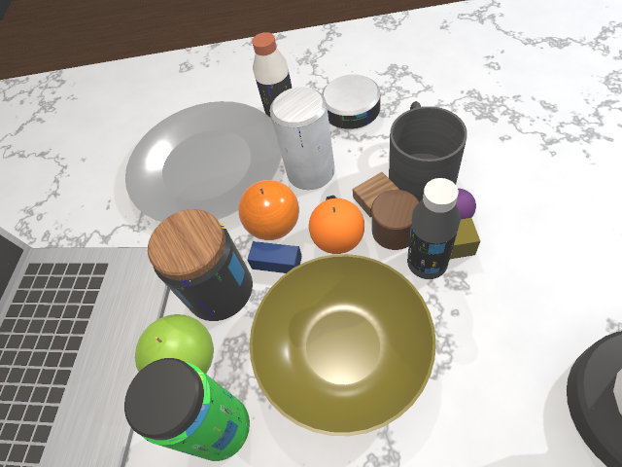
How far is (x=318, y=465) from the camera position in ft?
1.370

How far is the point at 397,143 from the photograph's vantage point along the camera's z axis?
561 millimetres

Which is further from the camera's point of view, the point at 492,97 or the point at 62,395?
the point at 492,97

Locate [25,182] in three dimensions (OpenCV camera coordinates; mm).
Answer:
(-434, -78, 672)

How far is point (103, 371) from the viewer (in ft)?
1.584

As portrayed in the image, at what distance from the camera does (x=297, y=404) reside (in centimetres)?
42.9

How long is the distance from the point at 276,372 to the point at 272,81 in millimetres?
377

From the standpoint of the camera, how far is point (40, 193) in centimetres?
65.6

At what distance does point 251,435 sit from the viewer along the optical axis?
0.440 metres

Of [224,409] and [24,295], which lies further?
[24,295]

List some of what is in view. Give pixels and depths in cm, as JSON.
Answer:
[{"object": "can", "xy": [352, 101], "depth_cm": 62.2}, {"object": "mug", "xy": [427, 142], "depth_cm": 57.7}, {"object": "block", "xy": [273, 257], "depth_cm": 51.6}]

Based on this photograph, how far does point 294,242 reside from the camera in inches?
21.74

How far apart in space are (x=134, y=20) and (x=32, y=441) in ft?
8.641

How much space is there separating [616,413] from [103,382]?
0.494 m

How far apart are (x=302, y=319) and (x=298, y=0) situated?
2.378 m

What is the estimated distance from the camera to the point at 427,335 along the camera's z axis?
0.436 m

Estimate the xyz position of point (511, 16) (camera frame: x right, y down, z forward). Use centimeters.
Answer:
(33.1, -35.9, 73.0)

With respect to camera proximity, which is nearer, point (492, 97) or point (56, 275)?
point (56, 275)
